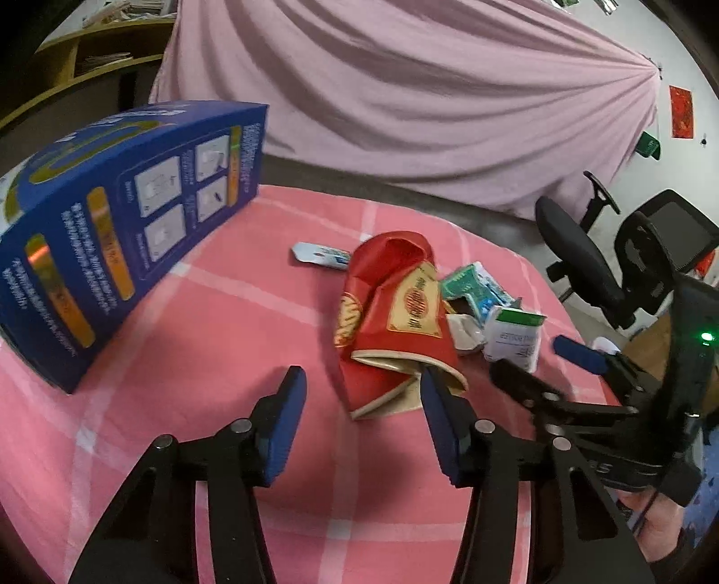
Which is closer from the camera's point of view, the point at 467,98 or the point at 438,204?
the point at 467,98

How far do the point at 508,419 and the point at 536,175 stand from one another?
1.069m

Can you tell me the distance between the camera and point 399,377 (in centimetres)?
12.3

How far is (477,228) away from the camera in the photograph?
3.656 ft

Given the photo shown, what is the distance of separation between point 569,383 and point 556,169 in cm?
102.3

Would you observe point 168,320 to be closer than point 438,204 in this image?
Yes

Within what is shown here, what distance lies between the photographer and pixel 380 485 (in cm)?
9.7

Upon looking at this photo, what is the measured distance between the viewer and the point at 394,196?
3.402 ft

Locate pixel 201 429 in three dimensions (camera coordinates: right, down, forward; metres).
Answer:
(-0.062, 0.049, 0.085)

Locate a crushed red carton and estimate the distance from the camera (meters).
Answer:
[396, 324], 0.128 meters

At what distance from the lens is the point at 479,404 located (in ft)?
0.479

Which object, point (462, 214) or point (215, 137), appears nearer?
point (215, 137)

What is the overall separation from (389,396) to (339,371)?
0.086ft

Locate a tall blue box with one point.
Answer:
(121,215)

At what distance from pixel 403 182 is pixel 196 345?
94.6 centimetres

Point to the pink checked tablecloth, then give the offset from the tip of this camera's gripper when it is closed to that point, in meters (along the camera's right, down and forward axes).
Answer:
(179, 359), offset (-0.078, -0.010, -0.033)

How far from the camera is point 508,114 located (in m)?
0.680

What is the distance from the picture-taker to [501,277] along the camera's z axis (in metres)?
0.269

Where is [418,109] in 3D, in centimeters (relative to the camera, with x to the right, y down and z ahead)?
(18.3, -61.9, 70.6)

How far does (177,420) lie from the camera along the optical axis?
83mm
